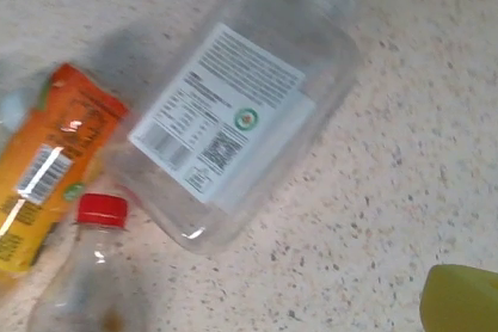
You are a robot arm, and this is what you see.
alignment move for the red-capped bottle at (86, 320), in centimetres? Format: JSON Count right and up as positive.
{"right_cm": -5.2, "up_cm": -13.3}
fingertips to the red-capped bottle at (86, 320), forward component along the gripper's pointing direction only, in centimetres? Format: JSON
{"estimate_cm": 10.4}
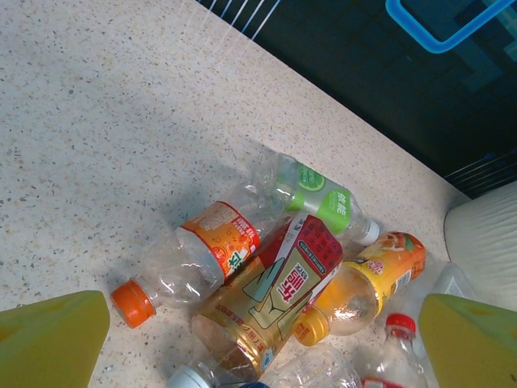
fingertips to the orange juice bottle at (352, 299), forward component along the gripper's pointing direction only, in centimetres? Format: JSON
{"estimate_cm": 15.3}
